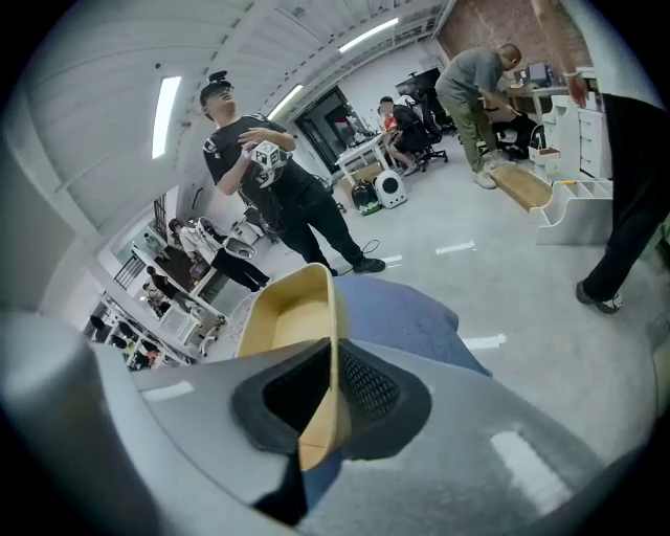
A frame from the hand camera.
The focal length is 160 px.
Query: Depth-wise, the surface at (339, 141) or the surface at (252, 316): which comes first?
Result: The surface at (252, 316)
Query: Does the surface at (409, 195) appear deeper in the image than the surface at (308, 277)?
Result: Yes
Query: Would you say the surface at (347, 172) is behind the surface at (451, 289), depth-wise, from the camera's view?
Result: Yes
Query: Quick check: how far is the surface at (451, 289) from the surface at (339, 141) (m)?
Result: 2.39 m
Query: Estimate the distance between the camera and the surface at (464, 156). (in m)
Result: 1.72 m
